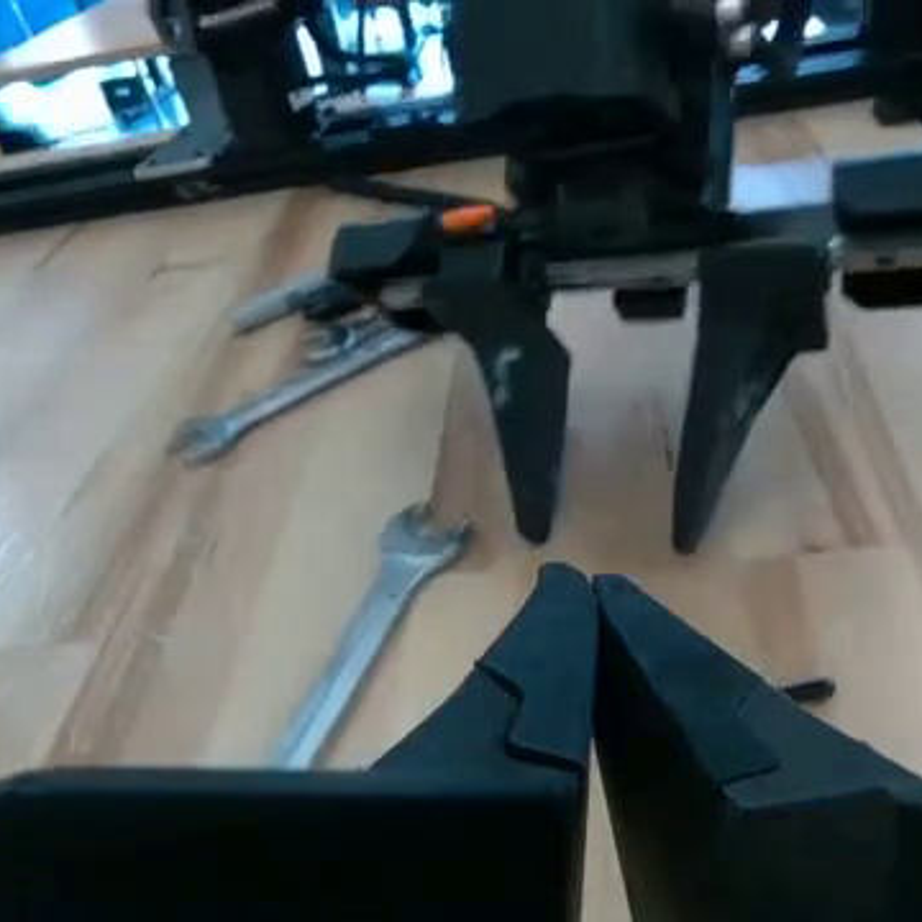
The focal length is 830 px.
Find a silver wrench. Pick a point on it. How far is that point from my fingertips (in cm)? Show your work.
Where the fingertips would meet: at (589, 614), depth ≈ 11.0 cm
Silver wrench: at (421, 549), depth ≈ 24.2 cm
Ahead = object depth - fingertip depth = 24.2 - 11.0 = 13.2 cm
Right of the fingertips ≈ -3.7 cm
Down from the fingertips ≈ 0.4 cm
Total distance = √(ahead² + right² + down²) = √(13.2² + (-3.7)² + 0.4²) = 13.7 cm
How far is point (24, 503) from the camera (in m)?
0.295
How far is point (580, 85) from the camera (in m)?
0.179
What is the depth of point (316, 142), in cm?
49.1
